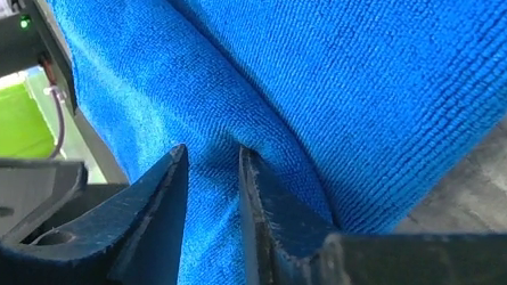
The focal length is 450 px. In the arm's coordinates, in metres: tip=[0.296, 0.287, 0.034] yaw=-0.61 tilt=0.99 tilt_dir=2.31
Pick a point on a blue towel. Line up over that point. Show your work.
Blue towel: at (332, 0)
Spot straight below the gripper: (213, 155)
Error right in the picture ≈ 0.027 m
Error up in the picture ≈ 0.063 m
Picture right, in the arm's axes = (cos(yaw), sin(yaw)) = (cos(-0.61), sin(-0.61)) = (0.820, -0.573)
Picture up, in the arm's axes = (-sin(yaw), cos(yaw)) = (0.573, 0.820)
Move = error right * picture right + error up * picture up = 0.027 * (0.820, -0.573) + 0.063 * (0.573, 0.820) = (0.058, 0.036) m
New position = tip + move = (0.296, 0.287) + (0.058, 0.036) = (0.354, 0.323) m
Distance to move = sqrt(0.058^2 + 0.036^2) = 0.068 m
Lined up before the move (within 0.02 m)? 0.068 >= 0.02, so no
